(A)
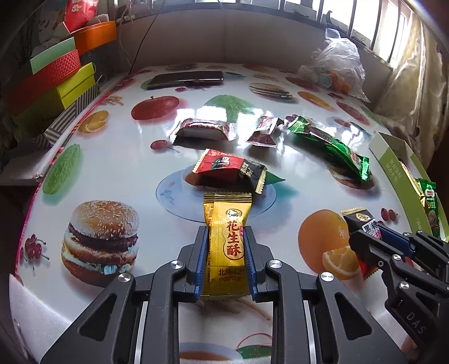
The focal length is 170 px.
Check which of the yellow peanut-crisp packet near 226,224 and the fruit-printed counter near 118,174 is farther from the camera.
the fruit-printed counter

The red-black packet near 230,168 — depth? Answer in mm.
149 mm

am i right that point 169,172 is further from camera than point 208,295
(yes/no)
yes

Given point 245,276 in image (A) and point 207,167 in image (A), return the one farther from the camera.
point 207,167 in image (A)

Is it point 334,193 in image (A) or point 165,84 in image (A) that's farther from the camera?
point 165,84 in image (A)

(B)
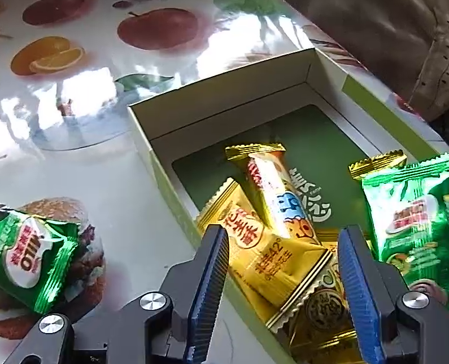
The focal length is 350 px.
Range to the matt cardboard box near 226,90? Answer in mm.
227 mm

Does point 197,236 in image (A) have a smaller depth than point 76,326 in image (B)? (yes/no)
no

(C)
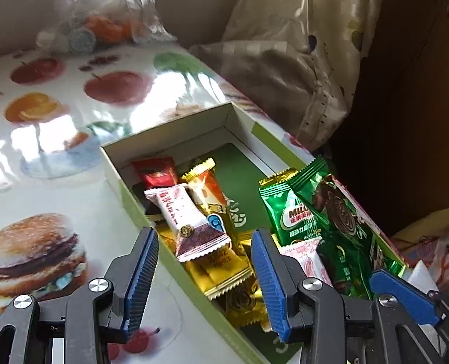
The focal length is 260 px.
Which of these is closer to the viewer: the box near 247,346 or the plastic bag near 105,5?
the box

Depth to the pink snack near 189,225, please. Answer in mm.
157 mm

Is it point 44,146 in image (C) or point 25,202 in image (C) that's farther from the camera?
point 44,146 in image (C)

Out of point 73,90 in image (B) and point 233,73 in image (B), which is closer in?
point 233,73 in image (B)

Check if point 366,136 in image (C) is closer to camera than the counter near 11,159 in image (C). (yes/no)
no

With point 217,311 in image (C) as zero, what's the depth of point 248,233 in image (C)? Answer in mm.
68 mm

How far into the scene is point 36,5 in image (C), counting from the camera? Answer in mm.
311 mm

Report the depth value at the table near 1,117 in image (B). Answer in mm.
235 mm

